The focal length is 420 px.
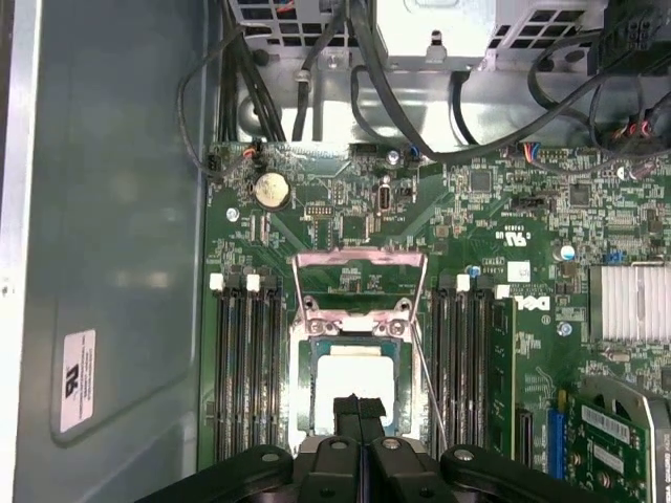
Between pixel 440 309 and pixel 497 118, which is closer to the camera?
pixel 440 309

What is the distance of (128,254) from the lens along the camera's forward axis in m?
0.169

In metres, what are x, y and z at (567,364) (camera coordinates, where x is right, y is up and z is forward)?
(0.137, -0.063, 0.242)

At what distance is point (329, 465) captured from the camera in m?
0.101

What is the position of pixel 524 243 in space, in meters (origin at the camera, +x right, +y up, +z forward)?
(0.113, 0.008, 0.246)

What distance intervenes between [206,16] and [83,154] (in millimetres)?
158

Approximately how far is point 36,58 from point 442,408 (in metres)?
0.240

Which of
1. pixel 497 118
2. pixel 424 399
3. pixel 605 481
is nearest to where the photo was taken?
pixel 605 481

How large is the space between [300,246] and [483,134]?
137 mm

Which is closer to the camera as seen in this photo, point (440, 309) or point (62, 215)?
point (62, 215)

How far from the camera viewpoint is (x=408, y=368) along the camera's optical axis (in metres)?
0.241

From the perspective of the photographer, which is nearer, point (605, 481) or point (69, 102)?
point (69, 102)

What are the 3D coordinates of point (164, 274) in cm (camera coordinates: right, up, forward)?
(-8.4, -0.9, 20.3)

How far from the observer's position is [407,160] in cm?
24.8

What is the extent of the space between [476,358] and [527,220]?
0.088 metres

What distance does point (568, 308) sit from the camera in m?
0.244

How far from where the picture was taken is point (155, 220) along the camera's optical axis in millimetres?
193

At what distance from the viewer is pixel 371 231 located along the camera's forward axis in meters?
0.249

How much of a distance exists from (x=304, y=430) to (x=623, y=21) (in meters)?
0.258

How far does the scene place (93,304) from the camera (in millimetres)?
146

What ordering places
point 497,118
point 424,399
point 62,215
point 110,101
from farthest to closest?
1. point 497,118
2. point 424,399
3. point 110,101
4. point 62,215

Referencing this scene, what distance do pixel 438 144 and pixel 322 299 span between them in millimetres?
123

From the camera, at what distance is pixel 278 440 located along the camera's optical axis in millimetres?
244
